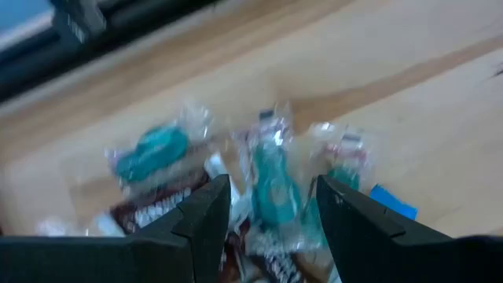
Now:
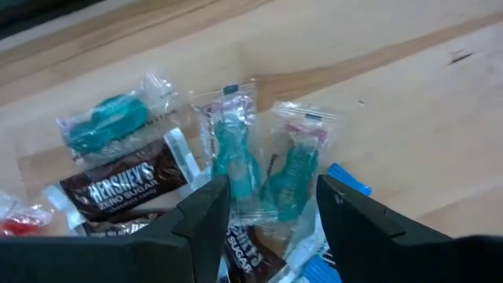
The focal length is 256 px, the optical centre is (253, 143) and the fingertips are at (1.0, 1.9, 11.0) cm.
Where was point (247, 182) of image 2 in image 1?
[288, 206]
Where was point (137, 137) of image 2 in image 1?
[179, 165]
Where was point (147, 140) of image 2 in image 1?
[188, 167]
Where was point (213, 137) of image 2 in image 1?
[252, 162]
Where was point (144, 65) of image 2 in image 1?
[183, 96]
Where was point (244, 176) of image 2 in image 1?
[285, 200]
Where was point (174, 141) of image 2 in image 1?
[214, 167]
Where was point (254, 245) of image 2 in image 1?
[298, 272]
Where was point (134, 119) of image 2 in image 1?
[175, 148]
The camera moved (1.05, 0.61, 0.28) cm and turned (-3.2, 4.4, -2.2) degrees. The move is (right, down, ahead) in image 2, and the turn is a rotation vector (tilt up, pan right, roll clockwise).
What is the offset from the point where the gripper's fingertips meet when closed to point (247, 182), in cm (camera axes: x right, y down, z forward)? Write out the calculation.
Match in image 1: (288, 206)
Lens distortion: small
Without the rotation = (288, 206) rotated by (3.2, -4.4, 2.2) degrees = (266, 192)
Parallax in x = 266 - 247 = 19 px
Pixels from centre = 266 - 253 = 13 px
Depth = (focal length * move right - pixels from centre * move ahead) / parallax = (256 * 1.05 - 13 * 0.28) / 19 = (268.8 - 3.64) / 19 = 265.16 / 19 = 14.0 cm
Right of the camera = (x - centre x) * depth / focal length = (247 - 253) * 14.0 / 256 = -0.3 cm
Down from the camera = (y - centre y) * depth / focal length = (182 - 143) * 14.0 / 256 = 2.1 cm
From the fingertips = (right, down, depth) - fingertips = (-0.3, 2.1, 14.0) - (1.0, 1.9, 11.0) = (-1.3, 0.2, 3.0) cm
Between the fingers? no
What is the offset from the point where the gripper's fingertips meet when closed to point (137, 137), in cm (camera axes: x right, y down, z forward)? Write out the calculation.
Match in image 1: (179, 165)
Lens distortion: small
Without the rotation = (179, 165) rotated by (3.2, -4.4, 2.2) degrees = (157, 148)
Parallax in x = 157 - 137 = 20 px
Pixels from centre = 157 - 253 = -96 px
Depth = (focal length * move right - pixels from centre * move ahead) / parallax = (256 * 1.05 - (-96) * 0.28) / 20 = (268.8 - (-26.88)) / 20 = 295.68 / 20 = 14.8 cm
Right of the camera = (x - centre x) * depth / focal length = (137 - 253) * 14.8 / 256 = -6.7 cm
Down from the camera = (y - centre y) * depth / focal length = (137 - 143) * 14.8 / 256 = -0.3 cm
From the fingertips = (right, down, depth) - fingertips = (-6.7, -0.3, 14.8) - (1.0, 1.9, 11.0) = (-7.7, -2.2, 3.8) cm
Between the fingers? no
